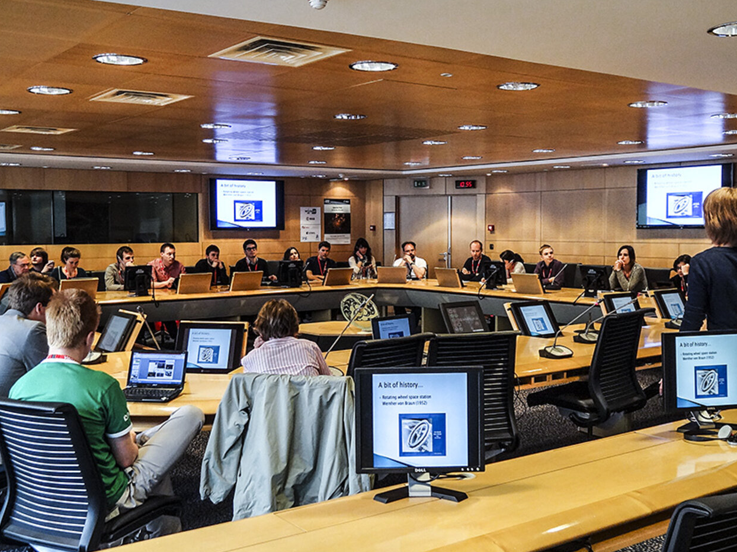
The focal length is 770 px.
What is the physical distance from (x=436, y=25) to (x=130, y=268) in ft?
22.3

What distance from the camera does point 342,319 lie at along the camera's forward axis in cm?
913

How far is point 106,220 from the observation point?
13971mm

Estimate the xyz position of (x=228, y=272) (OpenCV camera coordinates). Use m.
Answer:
(-2.21, -0.06, 12.18)

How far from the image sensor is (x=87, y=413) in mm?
2805

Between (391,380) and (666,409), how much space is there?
4.26 ft

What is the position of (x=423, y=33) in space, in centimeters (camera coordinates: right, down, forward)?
(27, -117, 369)

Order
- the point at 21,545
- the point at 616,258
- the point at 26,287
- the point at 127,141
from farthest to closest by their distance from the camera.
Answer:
1. the point at 616,258
2. the point at 127,141
3. the point at 26,287
4. the point at 21,545

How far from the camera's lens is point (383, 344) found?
377cm

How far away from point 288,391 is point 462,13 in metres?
1.78

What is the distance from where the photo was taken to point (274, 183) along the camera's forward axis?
16.1 m

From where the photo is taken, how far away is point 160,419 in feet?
12.6

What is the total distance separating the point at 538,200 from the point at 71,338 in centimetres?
1258

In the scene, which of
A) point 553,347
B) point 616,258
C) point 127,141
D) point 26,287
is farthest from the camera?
point 616,258

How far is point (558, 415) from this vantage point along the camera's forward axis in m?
6.56

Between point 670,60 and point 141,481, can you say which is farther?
point 670,60

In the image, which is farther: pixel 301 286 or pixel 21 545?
pixel 301 286

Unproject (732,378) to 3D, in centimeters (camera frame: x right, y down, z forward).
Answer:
(145, 41, 305)

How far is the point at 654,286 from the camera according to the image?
12.1m

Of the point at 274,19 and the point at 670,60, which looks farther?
the point at 670,60

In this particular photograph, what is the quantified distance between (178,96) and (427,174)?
1005 centimetres

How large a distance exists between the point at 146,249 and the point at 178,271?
4078 mm

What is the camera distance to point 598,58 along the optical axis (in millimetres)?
4296
